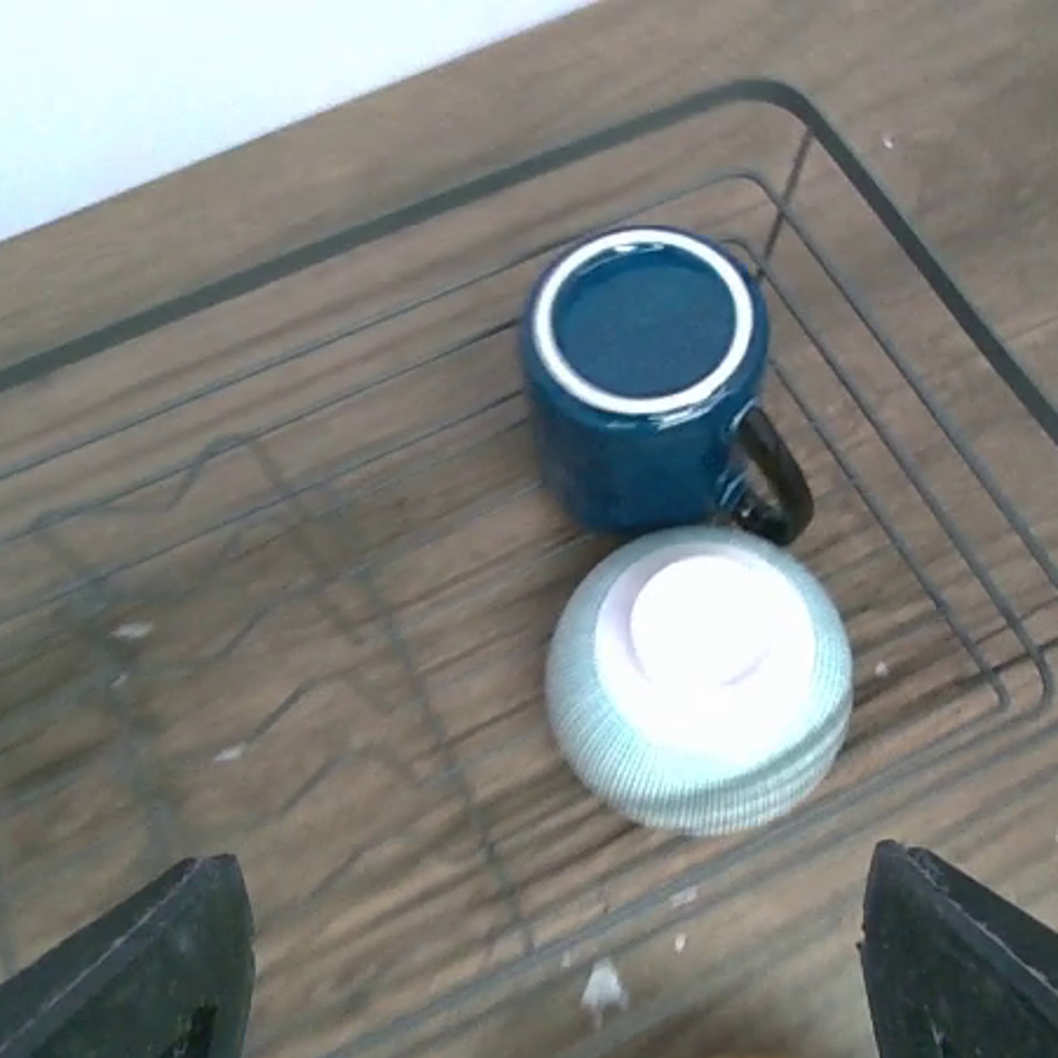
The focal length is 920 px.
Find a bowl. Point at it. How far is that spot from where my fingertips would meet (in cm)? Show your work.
Where the fingertips would meet: pixel (557, 905), depth ≈ 9.5 cm
Bowl: pixel (700, 667), depth ≈ 28.3 cm
Ahead = object depth - fingertip depth = 28.3 - 9.5 = 18.8 cm
Right of the fingertips ≈ 4.5 cm
Down from the fingertips ≈ -0.5 cm
Total distance = √(ahead² + right² + down²) = √(18.8² + 4.5² + (-0.5)²) = 19.3 cm
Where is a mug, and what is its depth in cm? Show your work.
Pixel: (643, 327)
Opposite edges: (534, 427), (764, 371)
Span in the image = √((764 - 534)² + (427 - 371)²) = 237 px
Actual span ≈ 8.0 cm
Distance = focal length × actual span / span in the image = 920 × 8.0 / 237 = 31.1 cm
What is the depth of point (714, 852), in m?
0.339
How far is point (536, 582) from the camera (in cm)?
38.1
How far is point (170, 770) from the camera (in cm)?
36.0
